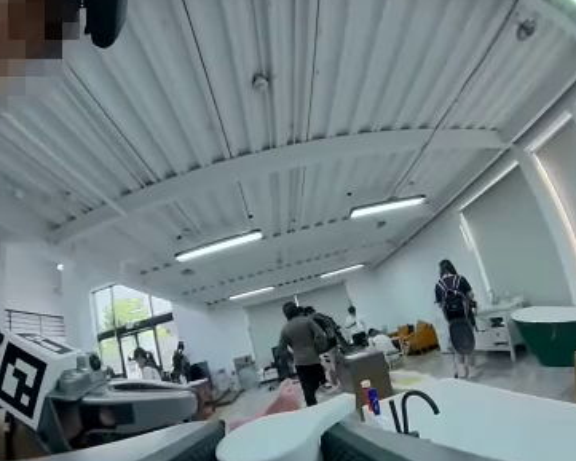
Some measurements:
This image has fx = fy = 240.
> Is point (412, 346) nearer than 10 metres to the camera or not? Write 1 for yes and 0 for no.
1
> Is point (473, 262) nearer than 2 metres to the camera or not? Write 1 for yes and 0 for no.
0
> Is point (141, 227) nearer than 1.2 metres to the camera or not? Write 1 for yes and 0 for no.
0
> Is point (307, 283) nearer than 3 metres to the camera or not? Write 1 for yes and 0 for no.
0
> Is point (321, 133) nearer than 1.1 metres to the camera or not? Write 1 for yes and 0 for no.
0
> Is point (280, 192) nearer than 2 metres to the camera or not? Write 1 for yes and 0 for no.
0
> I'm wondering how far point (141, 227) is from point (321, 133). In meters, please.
2.26 metres
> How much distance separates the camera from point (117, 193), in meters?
2.09 metres
